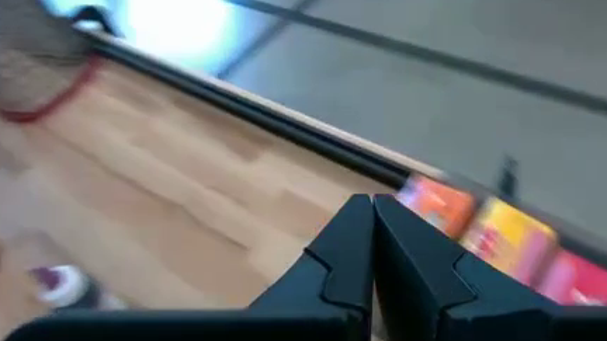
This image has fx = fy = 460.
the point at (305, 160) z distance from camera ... 502 mm.
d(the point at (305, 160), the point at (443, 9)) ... 1787 mm.
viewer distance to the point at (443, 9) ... 2006 mm.
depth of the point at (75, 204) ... 529 mm.
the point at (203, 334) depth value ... 37 mm.
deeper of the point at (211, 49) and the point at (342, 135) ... The point at (211, 49).
